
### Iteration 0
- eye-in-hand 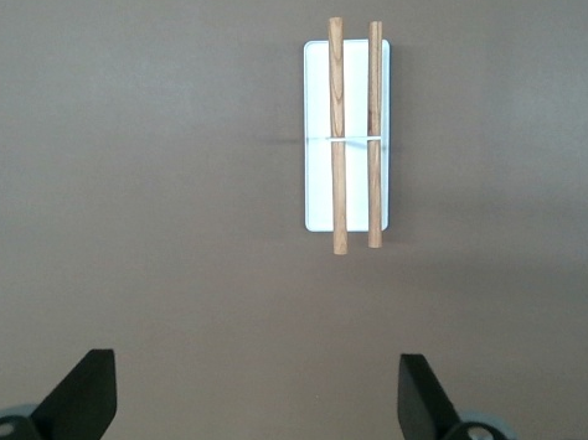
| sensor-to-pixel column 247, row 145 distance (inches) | 24.5 |

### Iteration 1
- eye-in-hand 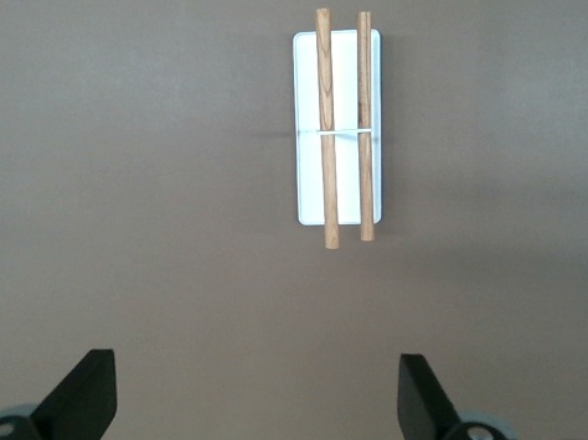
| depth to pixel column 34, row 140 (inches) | 24.7 |

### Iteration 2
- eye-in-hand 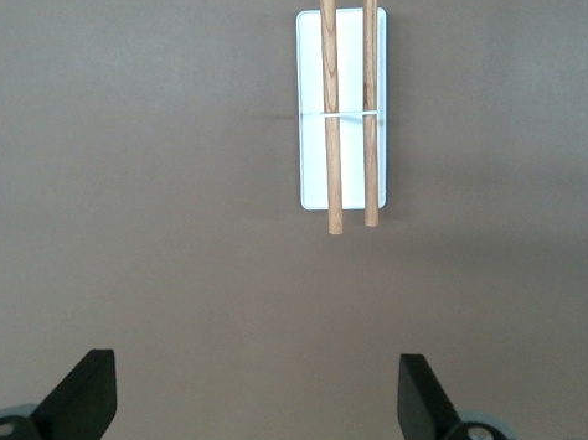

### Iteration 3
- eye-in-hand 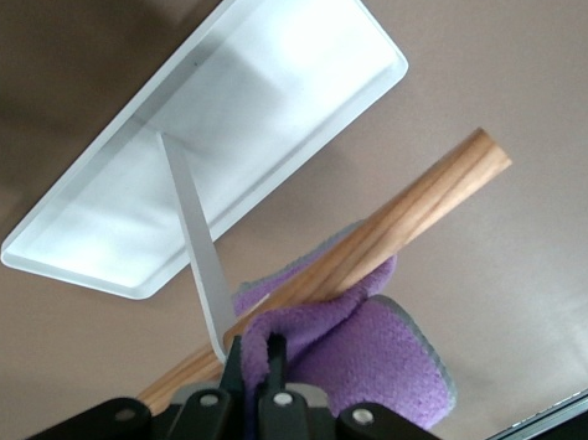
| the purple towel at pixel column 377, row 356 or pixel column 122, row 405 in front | pixel column 122, row 405 |
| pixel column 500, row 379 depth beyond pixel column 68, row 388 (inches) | 23.1 |
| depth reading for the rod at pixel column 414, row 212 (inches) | 6.2 |
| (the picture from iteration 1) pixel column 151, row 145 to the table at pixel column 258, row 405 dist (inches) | 15.3 |
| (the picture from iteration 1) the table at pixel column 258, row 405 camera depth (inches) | 27.0 |
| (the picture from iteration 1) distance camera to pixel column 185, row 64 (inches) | 23.6 |
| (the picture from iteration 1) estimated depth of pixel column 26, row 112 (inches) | 24.4 |
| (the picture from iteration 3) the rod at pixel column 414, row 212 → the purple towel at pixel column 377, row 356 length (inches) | 2.0 |
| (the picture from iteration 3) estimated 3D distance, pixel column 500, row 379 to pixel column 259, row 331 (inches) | 39.7 |
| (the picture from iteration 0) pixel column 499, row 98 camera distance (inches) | 23.5 |
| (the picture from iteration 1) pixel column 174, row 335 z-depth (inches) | 26.4 |
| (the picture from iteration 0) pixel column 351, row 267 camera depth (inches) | 25.4 |
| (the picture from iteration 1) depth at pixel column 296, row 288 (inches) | 25.6 |
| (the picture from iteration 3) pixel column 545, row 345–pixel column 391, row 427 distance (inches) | 37.2 |
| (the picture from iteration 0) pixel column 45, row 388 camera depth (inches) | 27.4 |
